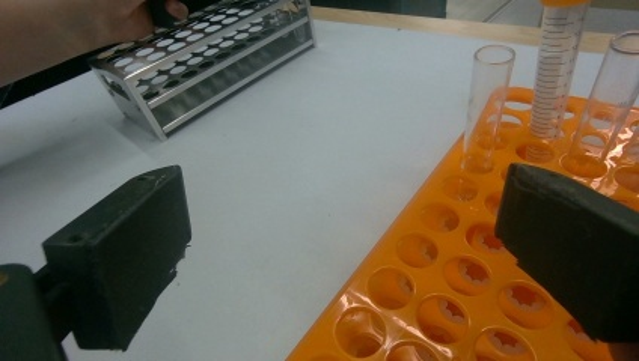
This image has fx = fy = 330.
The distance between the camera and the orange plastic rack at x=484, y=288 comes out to 132 millimeters.
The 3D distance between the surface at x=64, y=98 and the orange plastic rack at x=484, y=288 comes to 569 millimeters.
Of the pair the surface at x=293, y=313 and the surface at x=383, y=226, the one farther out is the surface at x=383, y=226.
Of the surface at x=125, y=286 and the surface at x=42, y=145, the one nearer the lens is the surface at x=125, y=286.
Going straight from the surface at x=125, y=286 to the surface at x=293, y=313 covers 137 millimeters.
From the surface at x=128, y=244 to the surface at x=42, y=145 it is 425 millimeters.
